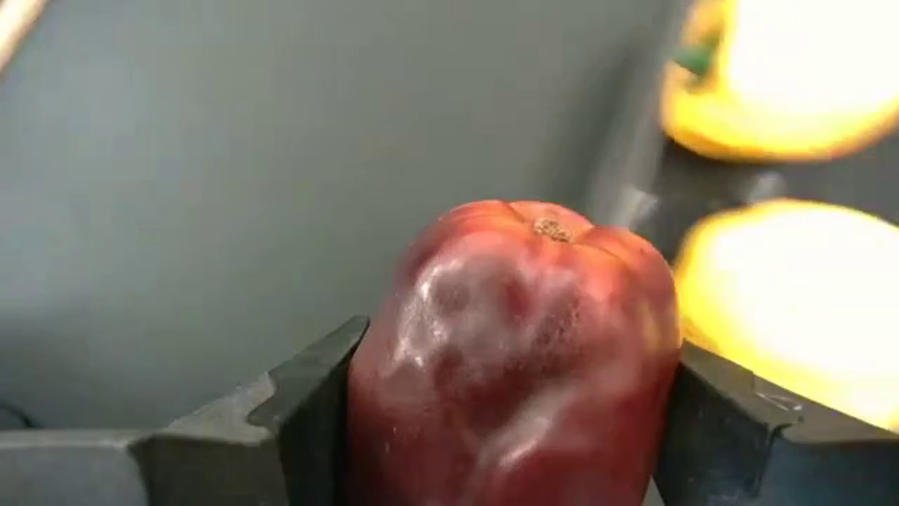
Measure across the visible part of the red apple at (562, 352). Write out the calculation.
Actual size ≈ 5.7 cm
Opposite edges: (357, 352), (679, 352)
Size in the image = 679 - 357 = 322 px
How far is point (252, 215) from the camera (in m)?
0.230
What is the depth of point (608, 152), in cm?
23.5
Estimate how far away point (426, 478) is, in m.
0.071
